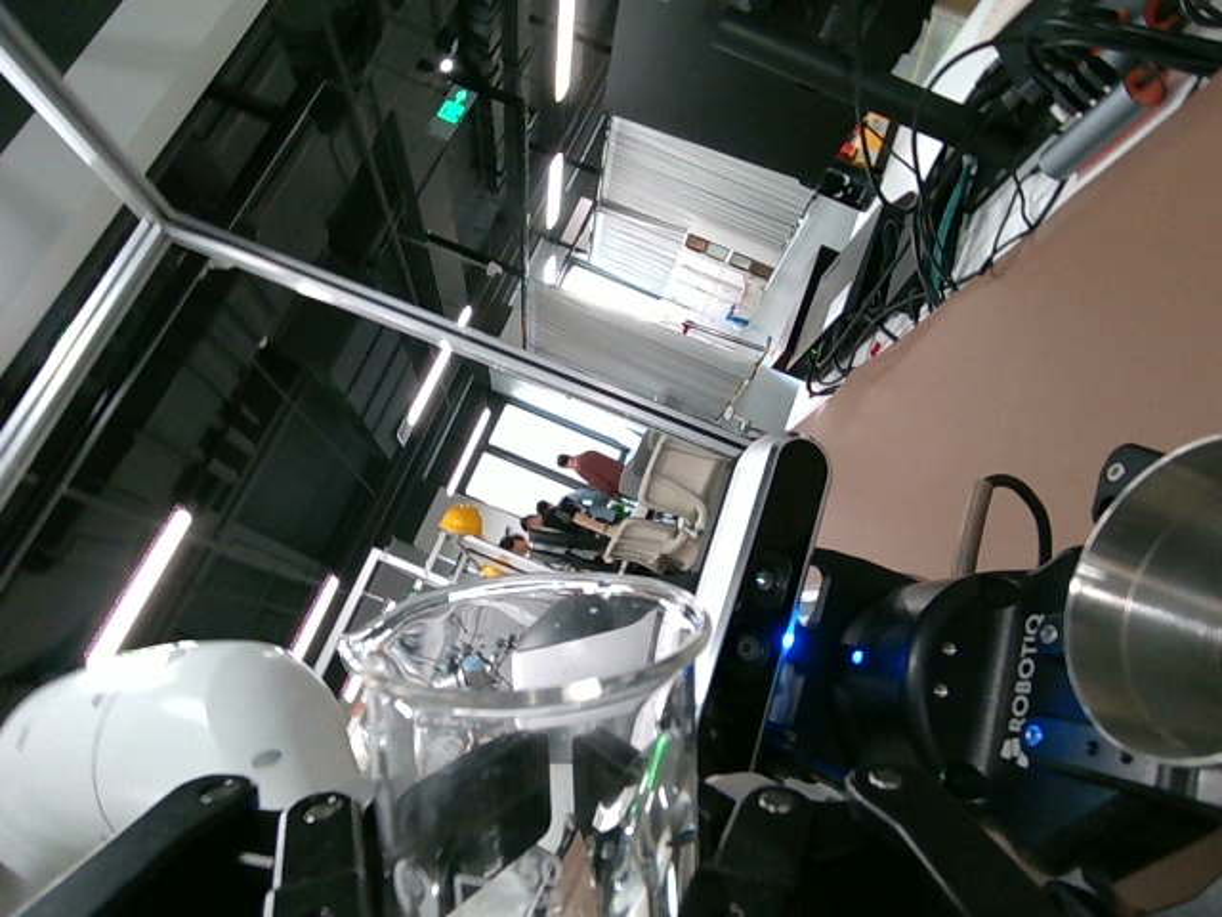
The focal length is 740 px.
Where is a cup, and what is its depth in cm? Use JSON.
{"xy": [531, 702], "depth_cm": 9.1}
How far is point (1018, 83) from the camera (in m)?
0.682
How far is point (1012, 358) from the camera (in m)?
0.566
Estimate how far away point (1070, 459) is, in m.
0.444
